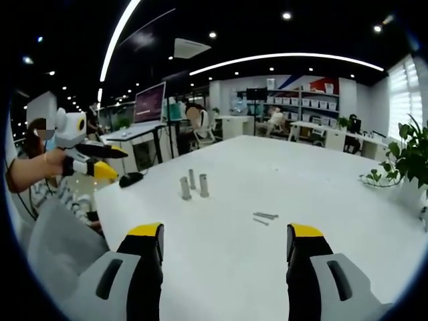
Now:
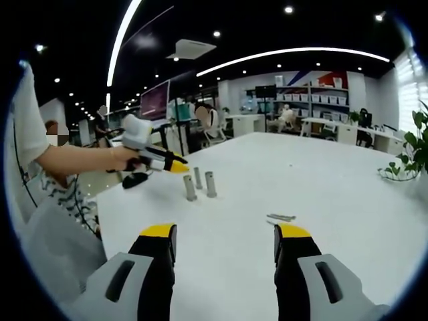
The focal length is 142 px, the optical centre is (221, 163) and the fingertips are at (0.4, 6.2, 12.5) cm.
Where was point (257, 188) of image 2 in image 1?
[246, 190]
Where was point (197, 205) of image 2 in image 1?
[192, 204]
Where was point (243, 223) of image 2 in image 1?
[234, 220]
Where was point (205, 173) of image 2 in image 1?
[199, 175]
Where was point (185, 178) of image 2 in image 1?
[182, 179]
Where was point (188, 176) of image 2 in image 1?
[185, 178]
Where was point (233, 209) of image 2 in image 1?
[224, 208]
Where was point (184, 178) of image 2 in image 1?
[181, 179]
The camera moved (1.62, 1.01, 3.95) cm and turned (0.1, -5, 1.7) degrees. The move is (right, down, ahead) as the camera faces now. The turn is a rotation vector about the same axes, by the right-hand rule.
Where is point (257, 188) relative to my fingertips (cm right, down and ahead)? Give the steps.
Same point in image 1: (246, 190)
Lens distortion: small
Without the rotation = (246, 190) rotated by (-0.1, 5, -1.7) degrees = (260, 190)
Disparity in x = 260 − 257 = 3 px, too small to triangulate
Depth ≈ 37.4 cm
Right of the camera ≈ 10.0 cm
Down from the camera ≈ 6.7 cm
Offset = (right, down, depth) − fingertips = (10.0, 6.7, 37.4) − (0.4, 6.2, 12.5) = (9.6, 0.5, 24.9) cm
If I closed now, would that point be between the fingertips? no
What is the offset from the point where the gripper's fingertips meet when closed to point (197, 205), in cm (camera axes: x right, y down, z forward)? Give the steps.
Same point in image 1: (192, 204)
Lens distortion: small
Without the rotation = (192, 204) rotated by (-0.1, 5, -1.7) degrees = (206, 204)
Disparity in x = 206 − 197 = 9 px, too small to triangulate
Depth ≈ 32.7 cm
Right of the camera ≈ -5.6 cm
Down from the camera ≈ 10.1 cm
Offset = (right, down, depth) − fingertips = (-5.6, 10.1, 32.7) − (0.4, 6.2, 12.5) = (-6.0, 3.9, 20.2) cm
If I closed now, would that point be between the fingertips? no
